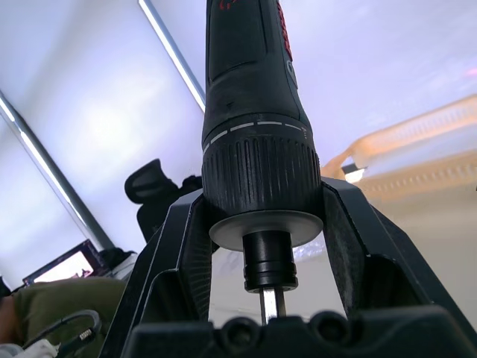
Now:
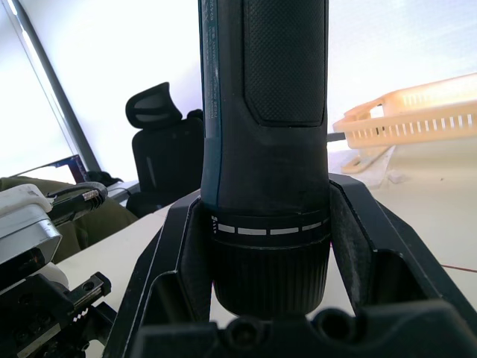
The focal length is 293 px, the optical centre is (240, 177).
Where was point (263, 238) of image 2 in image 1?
moved
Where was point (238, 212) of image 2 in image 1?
moved
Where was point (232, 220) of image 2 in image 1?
moved
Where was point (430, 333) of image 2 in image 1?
on the gripper
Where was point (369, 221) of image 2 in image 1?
on the gripper
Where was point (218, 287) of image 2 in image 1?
on the gripper
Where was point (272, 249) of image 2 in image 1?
moved
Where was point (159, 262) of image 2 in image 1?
on the gripper
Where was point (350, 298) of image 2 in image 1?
on the gripper
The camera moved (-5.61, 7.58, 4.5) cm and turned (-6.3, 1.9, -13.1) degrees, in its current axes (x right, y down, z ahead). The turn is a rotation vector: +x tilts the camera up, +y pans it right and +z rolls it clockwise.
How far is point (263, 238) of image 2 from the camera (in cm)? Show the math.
Same point in image 1: it moved, so can't triangulate
Estimated depth: about 7.5 cm
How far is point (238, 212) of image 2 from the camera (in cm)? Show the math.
Same point in image 1: it moved, so can't triangulate
Estimated depth: about 7.5 cm
